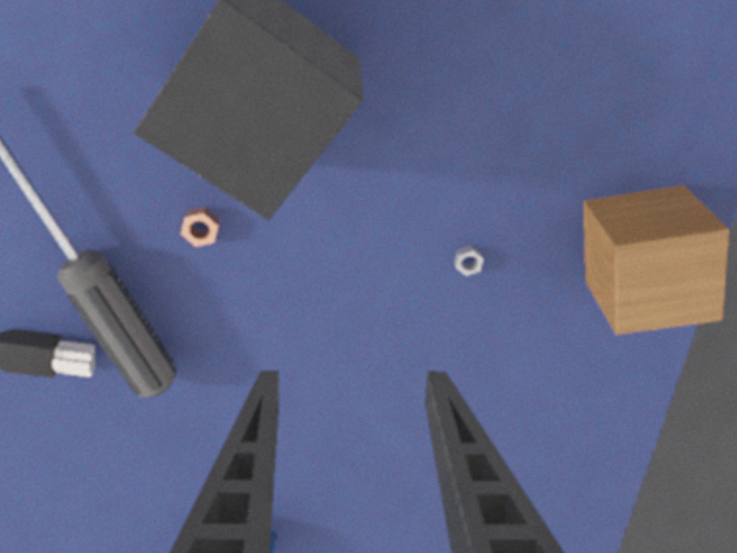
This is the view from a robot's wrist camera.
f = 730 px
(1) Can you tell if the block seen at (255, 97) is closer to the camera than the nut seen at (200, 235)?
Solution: yep
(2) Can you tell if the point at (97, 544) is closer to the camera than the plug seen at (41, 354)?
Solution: nope
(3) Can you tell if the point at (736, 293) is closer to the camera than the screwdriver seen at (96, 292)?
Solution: nope
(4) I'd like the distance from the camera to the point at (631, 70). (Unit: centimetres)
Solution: 25.8 centimetres
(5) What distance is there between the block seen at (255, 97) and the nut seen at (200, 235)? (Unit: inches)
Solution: 3.5 inches
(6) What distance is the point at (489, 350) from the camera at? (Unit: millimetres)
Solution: 319 millimetres
